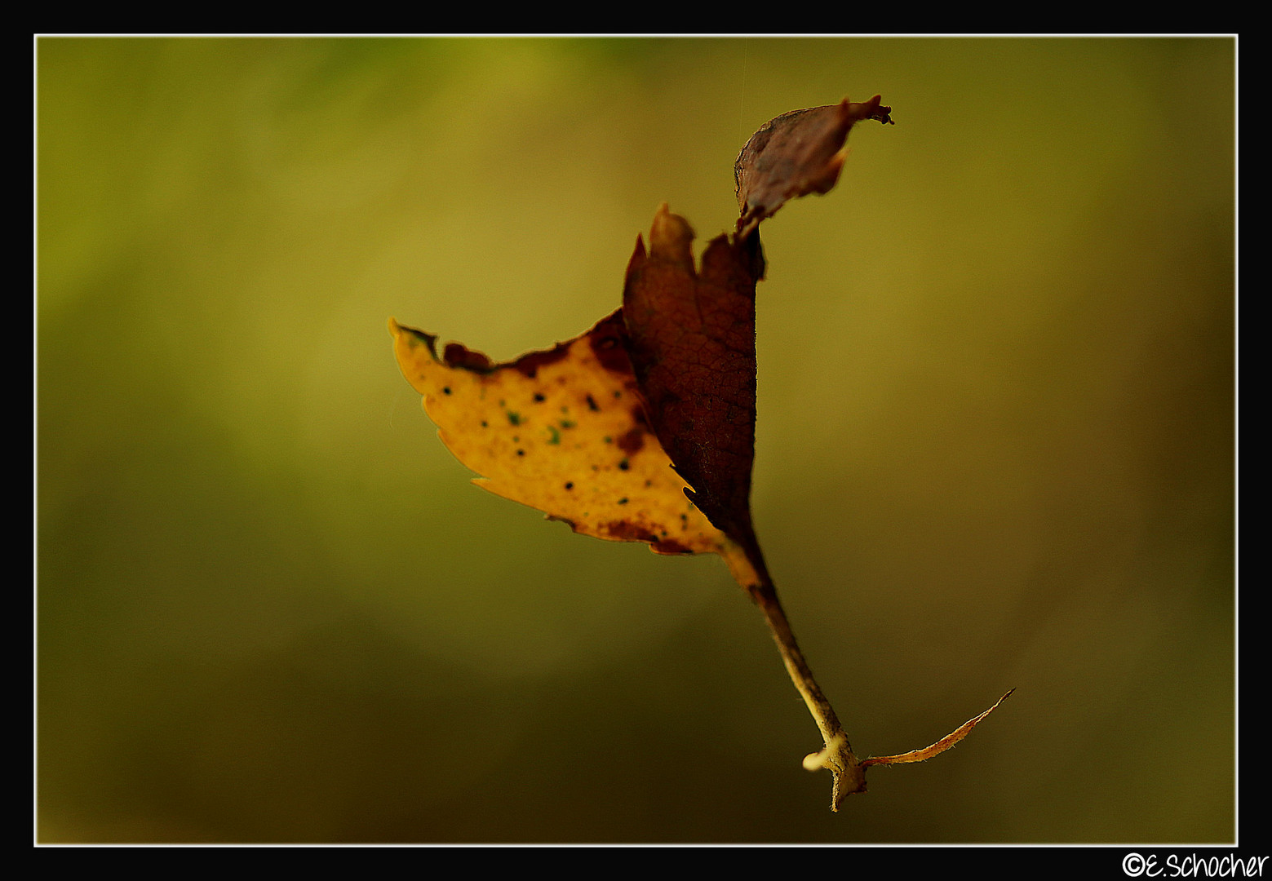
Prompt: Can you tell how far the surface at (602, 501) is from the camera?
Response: 2.5 in

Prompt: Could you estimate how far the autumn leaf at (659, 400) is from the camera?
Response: 2.4 in

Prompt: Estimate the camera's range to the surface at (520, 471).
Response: 2.5 in

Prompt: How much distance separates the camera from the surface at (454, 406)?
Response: 2.4 in

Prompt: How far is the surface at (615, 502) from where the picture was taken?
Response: 2.5 in

